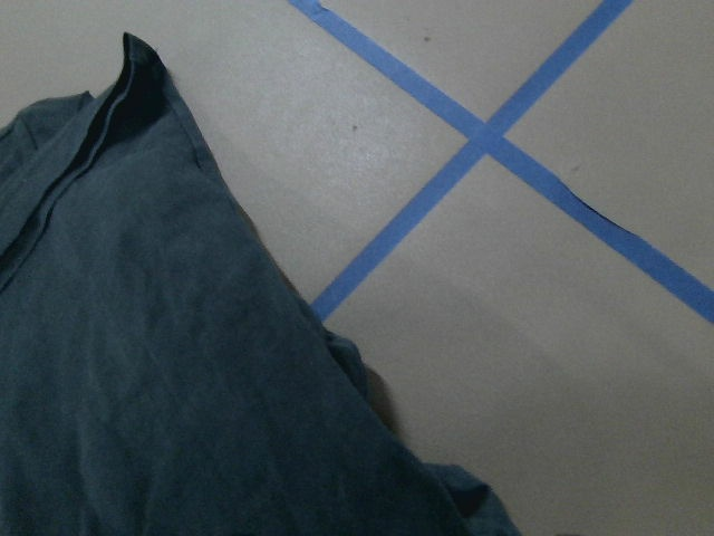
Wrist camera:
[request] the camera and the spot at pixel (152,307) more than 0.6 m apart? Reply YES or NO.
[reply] NO
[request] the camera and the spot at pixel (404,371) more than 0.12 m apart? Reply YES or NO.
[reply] YES
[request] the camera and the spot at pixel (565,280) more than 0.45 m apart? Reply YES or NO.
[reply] NO
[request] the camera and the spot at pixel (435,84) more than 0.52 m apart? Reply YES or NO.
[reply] NO
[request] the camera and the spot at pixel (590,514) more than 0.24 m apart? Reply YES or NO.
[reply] NO
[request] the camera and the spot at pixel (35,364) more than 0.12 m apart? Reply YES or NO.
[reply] YES
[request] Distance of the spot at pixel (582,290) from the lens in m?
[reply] 0.200 m
